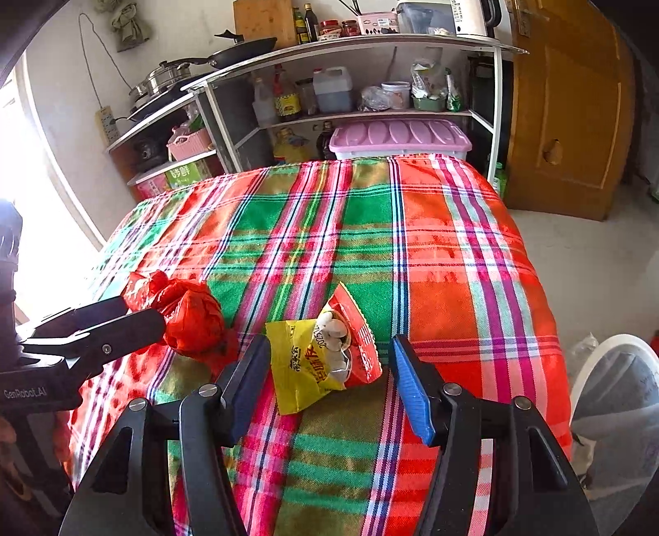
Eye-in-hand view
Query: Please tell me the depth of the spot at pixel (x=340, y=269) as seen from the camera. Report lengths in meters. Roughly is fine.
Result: I'd say 0.18 meters.
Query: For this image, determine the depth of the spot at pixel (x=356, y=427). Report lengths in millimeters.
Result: 108 millimeters, roughly.
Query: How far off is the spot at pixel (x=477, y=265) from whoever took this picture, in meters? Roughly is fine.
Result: Around 0.15 meters.
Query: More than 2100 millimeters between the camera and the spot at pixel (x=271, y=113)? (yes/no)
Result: no
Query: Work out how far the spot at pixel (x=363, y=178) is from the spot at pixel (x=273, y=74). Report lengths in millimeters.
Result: The distance is about 993 millimeters.
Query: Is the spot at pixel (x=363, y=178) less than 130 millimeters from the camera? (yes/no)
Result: no
